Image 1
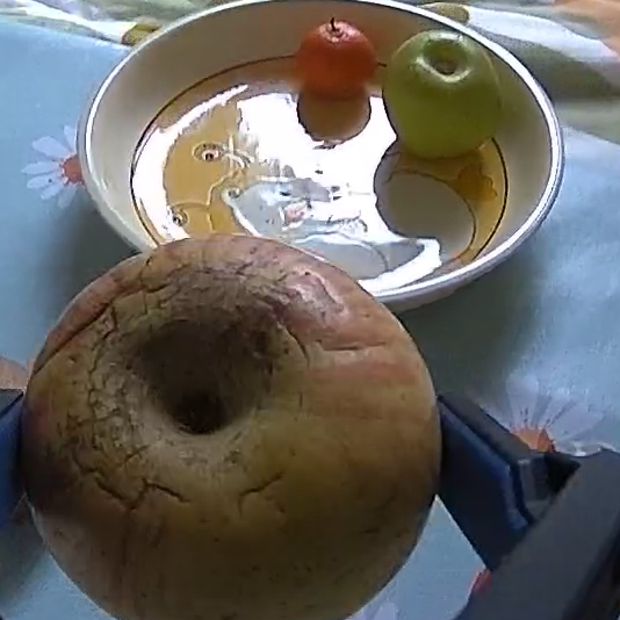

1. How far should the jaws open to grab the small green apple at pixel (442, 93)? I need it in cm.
I'd estimate 4.8 cm.
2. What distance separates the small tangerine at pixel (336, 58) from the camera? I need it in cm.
Somewhere near 39.0 cm.
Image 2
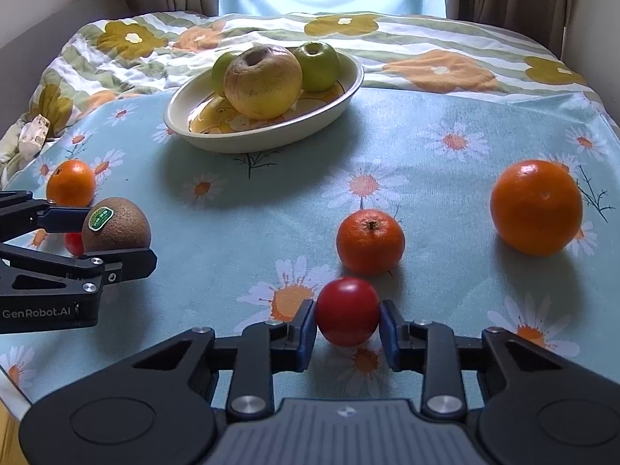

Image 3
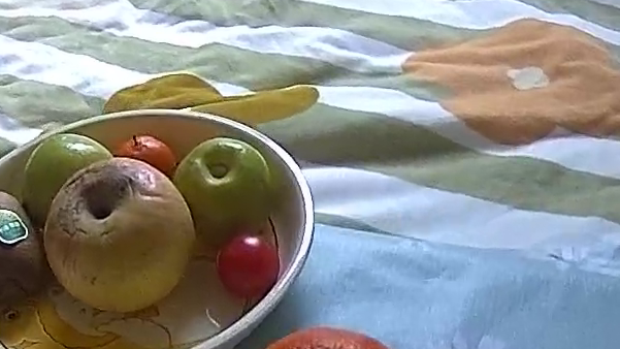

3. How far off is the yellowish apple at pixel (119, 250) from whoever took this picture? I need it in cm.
Somewhere near 32.7 cm.
